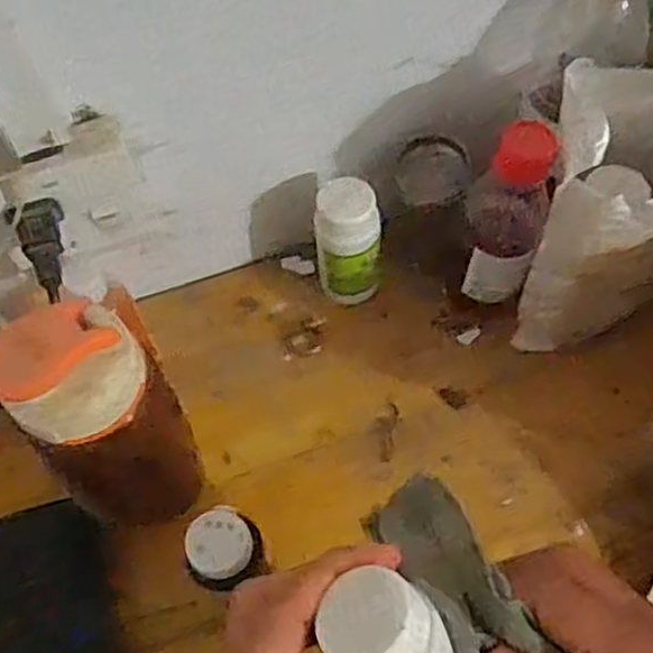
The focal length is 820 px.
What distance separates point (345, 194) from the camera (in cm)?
50.2

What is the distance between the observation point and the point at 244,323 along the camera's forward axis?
0.562 meters

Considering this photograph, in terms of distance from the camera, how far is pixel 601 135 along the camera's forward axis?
0.409 metres

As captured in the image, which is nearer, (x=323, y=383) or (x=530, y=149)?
(x=530, y=149)

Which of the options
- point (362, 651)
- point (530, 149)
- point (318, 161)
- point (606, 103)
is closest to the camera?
point (362, 651)

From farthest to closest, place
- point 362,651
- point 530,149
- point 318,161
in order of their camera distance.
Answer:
point 318,161 > point 530,149 > point 362,651

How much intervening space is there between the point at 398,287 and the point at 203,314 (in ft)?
0.442

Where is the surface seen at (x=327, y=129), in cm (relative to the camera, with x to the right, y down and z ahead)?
(0.0, -12.4, 52.3)

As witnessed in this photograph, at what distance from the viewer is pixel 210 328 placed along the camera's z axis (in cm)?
56.0

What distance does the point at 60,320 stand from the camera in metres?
0.352

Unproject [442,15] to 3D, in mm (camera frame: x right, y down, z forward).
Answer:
(67, -179, 481)

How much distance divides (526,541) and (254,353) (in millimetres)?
214

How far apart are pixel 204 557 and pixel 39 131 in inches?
9.00

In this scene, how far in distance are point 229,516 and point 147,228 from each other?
174 mm

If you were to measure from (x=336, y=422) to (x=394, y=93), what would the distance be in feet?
0.686

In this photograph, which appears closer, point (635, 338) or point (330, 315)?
point (635, 338)

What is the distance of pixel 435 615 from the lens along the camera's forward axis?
0.935 ft

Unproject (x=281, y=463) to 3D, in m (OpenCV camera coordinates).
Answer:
(-0.029, 0.088, 0.520)

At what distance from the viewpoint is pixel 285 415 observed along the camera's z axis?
0.536 meters

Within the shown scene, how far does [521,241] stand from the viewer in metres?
0.499

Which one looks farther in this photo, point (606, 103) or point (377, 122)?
point (377, 122)

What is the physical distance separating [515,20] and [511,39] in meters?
0.011

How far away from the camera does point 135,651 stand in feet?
1.478
